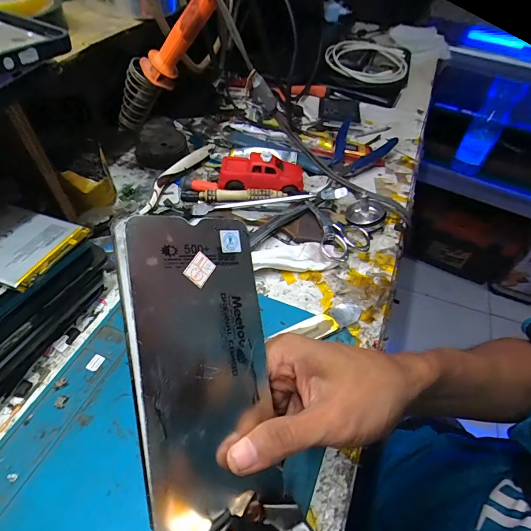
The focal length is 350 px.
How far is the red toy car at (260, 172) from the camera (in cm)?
39.1
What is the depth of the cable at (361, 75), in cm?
62.6
